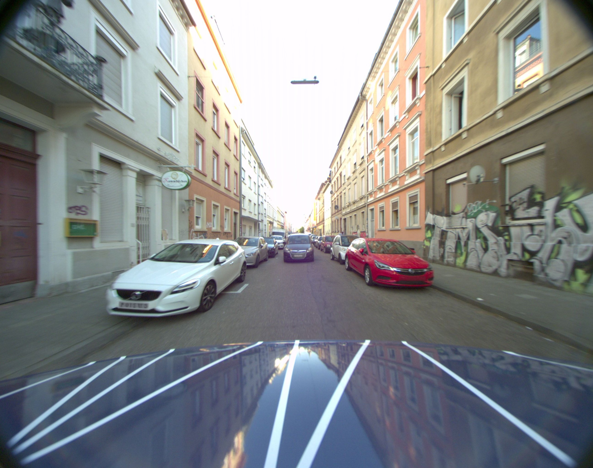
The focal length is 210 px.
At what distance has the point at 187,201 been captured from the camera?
10.4 meters

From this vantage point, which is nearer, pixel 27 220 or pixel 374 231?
pixel 27 220

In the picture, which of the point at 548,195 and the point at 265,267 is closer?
the point at 548,195

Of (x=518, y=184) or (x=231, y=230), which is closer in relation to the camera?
(x=518, y=184)

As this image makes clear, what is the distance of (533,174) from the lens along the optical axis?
569cm

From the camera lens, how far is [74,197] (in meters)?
5.22

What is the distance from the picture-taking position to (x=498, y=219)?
6.57 m

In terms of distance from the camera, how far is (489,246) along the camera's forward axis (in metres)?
6.76

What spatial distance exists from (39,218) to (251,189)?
20523 mm

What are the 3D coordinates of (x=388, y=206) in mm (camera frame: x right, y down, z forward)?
(6363, -2129, 14592)

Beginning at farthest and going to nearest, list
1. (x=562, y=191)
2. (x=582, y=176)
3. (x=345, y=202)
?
(x=345, y=202), (x=562, y=191), (x=582, y=176)

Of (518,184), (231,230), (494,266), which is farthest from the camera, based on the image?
(231,230)

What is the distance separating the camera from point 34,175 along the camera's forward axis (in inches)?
182

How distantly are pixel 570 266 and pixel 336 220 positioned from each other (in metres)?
30.5

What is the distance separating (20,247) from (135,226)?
3128 millimetres

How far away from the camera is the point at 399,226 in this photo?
13.0 m

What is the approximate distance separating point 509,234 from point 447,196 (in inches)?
122

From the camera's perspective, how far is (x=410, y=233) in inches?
461

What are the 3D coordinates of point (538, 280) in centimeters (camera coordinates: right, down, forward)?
(619, 114, 534)

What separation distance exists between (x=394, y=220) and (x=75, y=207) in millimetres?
15049

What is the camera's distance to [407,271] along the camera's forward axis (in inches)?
219

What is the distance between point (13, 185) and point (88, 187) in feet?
3.66

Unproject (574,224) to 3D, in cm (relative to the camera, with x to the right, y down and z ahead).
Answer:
(618, -27, 464)
